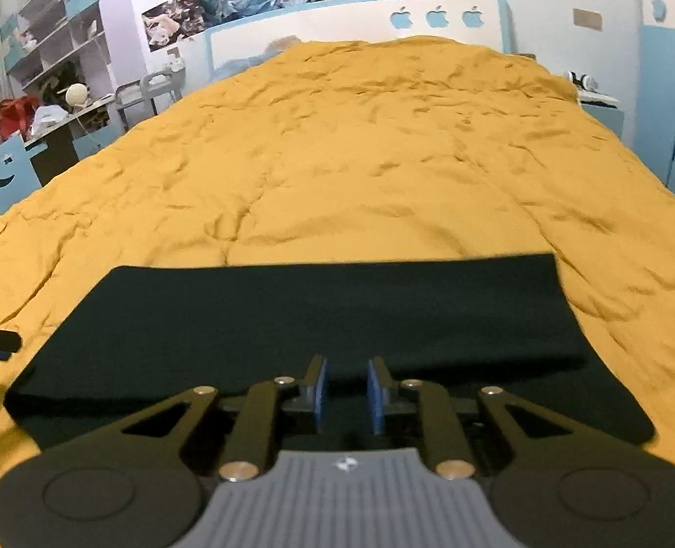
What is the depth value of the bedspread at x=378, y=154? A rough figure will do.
Approximately 56 cm
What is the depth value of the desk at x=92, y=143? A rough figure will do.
Approximately 167 cm
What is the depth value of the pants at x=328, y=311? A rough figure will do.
Approximately 27 cm
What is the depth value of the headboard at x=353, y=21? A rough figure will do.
Approximately 144 cm
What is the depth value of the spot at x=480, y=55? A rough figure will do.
Approximately 103 cm
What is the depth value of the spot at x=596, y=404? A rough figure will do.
Approximately 16 cm
